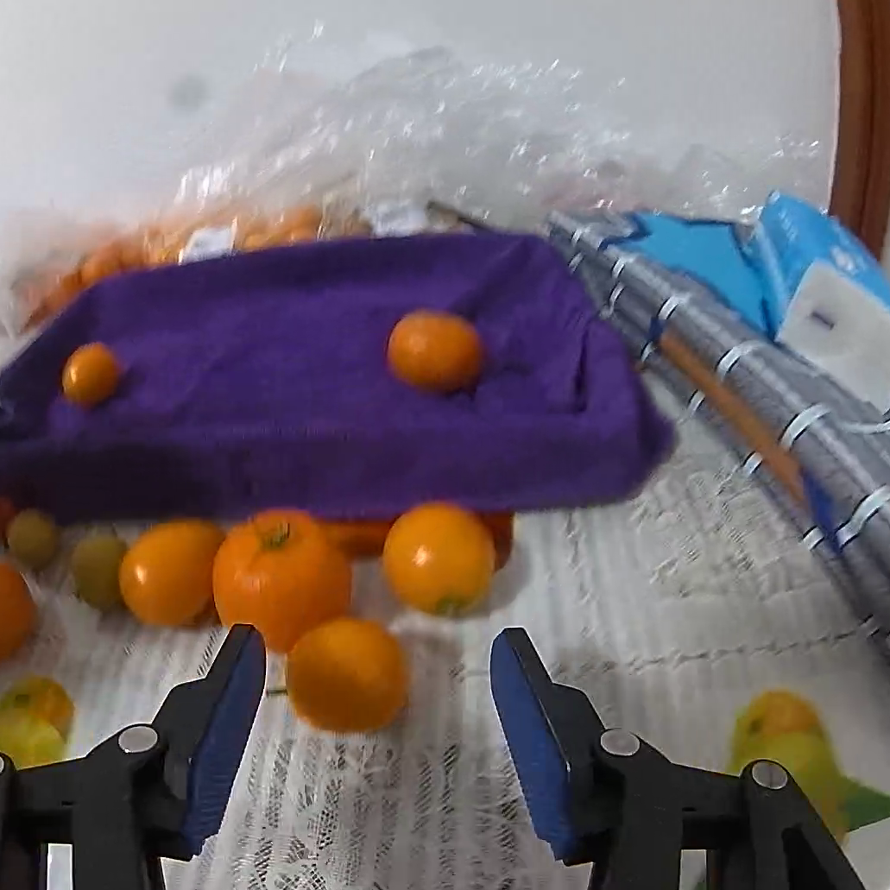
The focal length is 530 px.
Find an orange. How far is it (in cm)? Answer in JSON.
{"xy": [344, 672], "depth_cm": 12.8}
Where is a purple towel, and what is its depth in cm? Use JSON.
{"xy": [258, 392], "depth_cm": 25.6}
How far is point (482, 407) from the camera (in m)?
0.221
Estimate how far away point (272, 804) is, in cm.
12.7
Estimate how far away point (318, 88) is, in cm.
36.6
